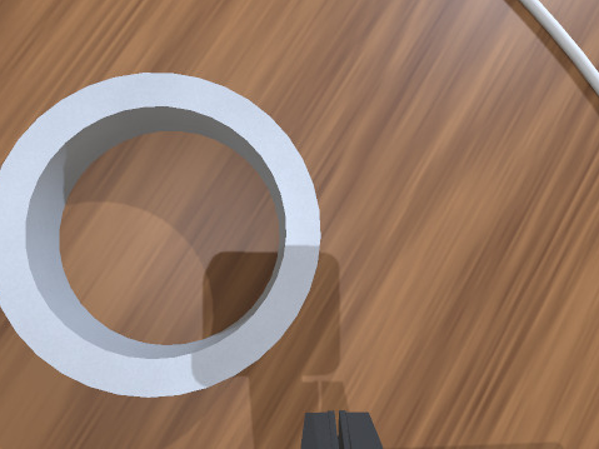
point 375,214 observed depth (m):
0.16
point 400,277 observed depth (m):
0.16
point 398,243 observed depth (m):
0.16
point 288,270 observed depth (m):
0.13
